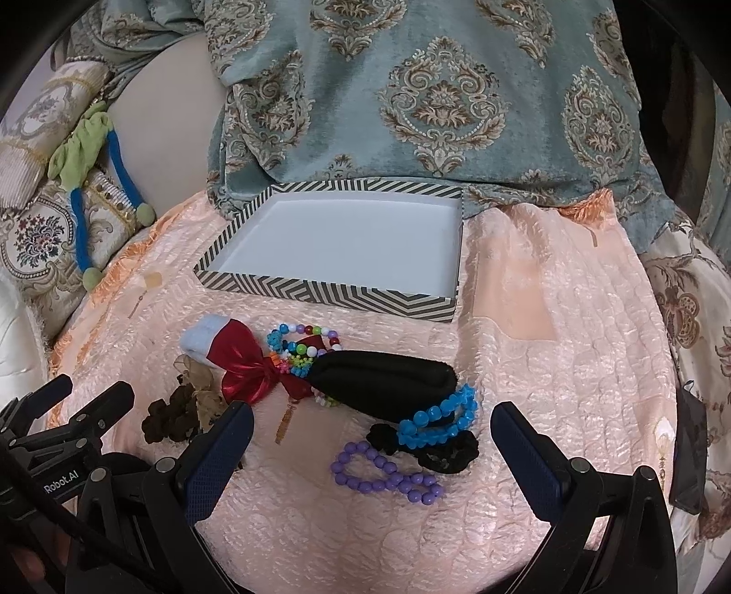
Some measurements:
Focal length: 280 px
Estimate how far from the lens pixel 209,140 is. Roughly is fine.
477 mm
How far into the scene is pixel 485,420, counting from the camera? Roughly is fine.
197 mm
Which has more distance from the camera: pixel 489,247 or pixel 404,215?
pixel 404,215
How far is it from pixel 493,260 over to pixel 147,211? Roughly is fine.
924 mm
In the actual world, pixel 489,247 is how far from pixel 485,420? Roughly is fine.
206 mm
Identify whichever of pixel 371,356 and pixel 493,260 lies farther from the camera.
pixel 493,260
